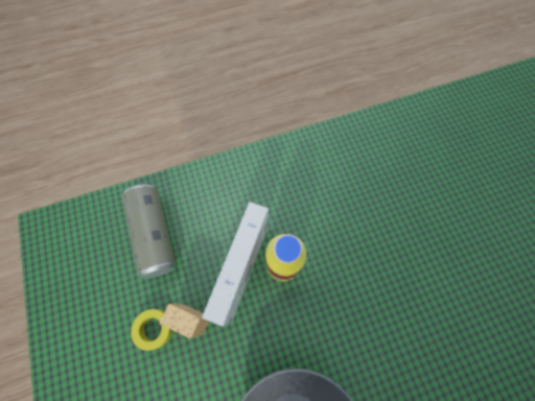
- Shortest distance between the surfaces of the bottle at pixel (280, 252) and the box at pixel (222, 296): 16 millimeters
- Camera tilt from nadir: 20°
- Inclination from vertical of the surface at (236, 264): 90°
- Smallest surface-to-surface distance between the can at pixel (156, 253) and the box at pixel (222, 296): 78 millimeters
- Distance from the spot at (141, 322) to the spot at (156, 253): 98 millimeters
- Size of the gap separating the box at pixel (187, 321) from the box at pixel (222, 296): 6 millimeters
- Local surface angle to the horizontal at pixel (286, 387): 42°
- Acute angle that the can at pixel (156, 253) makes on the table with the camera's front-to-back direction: 19°
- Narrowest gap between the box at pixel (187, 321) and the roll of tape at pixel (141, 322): 6 millimeters
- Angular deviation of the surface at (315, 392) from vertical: 46°
